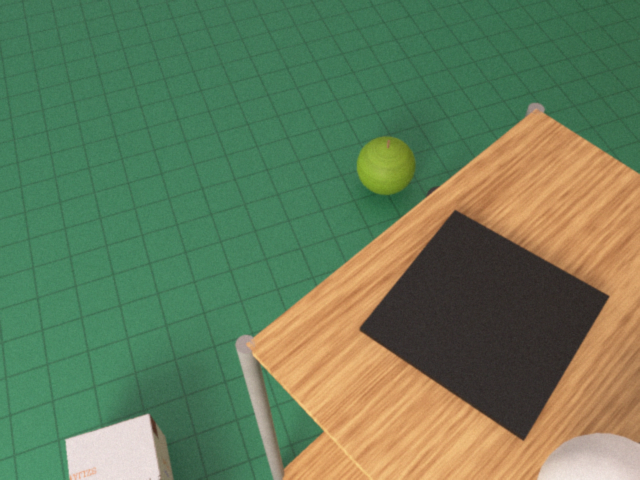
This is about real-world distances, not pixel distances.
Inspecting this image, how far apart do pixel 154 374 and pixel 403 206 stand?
1.037 feet

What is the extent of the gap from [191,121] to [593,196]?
0.531m

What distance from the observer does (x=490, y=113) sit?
0.799m

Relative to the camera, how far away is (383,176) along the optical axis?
2.259ft

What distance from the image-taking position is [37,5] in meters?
0.928

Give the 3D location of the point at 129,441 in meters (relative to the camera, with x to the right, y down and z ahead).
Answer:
(-0.151, 0.160, 0.518)

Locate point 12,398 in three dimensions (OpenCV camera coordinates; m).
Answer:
(-0.285, 0.147, 0.604)

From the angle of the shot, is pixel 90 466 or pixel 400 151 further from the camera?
pixel 400 151

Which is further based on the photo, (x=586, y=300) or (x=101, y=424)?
(x=101, y=424)

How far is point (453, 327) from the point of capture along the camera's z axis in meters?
0.340

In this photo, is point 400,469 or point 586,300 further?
point 586,300

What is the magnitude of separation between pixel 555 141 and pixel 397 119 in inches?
15.44

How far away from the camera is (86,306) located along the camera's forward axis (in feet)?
2.155

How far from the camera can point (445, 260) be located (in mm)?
363

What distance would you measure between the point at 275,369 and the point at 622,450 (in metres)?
0.162

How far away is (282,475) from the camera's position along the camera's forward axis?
0.549 metres

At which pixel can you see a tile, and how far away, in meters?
(487, 321), 0.342 meters

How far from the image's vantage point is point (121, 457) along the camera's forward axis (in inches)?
20.11
